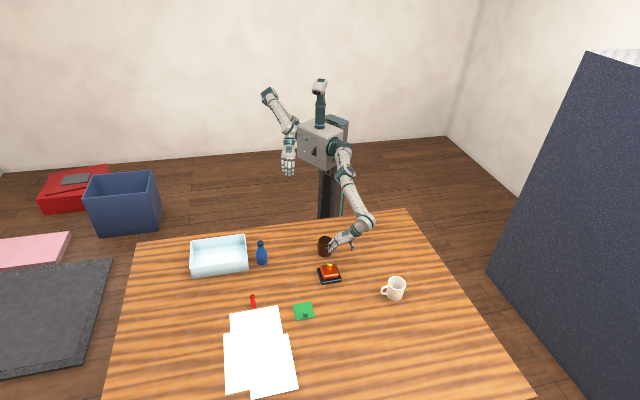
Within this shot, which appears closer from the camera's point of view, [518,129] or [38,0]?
[38,0]

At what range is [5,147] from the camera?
3.600 metres

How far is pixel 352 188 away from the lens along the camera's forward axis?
70.48 inches

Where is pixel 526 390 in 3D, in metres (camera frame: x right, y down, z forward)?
(0.803, 0.741, 1.386)

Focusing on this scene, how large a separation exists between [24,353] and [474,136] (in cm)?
455.5

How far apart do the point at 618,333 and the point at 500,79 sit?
2773 millimetres

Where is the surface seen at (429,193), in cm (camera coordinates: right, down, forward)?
(114.9, -6.8, 373.8)

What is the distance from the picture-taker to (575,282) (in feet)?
6.831

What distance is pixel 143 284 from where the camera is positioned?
1726mm

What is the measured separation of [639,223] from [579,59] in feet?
6.050

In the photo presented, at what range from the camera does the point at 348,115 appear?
170.41 inches

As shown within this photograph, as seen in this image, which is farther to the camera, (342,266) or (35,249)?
(35,249)

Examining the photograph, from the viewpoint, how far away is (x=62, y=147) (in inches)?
147.04

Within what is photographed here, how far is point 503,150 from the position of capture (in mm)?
3857

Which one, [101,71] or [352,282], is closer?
[352,282]

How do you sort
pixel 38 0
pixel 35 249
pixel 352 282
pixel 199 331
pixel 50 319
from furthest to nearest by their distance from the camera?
pixel 38 0
pixel 35 249
pixel 50 319
pixel 352 282
pixel 199 331

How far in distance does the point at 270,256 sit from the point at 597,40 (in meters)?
2.985

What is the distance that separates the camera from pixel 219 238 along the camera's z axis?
1.901 meters

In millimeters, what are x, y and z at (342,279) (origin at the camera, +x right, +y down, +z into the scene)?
(114, 401, 1799)

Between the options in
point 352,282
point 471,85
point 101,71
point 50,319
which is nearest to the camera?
point 352,282

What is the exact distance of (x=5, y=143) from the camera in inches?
140.87

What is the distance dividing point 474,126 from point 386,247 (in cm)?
294.6

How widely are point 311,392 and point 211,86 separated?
10.689 ft
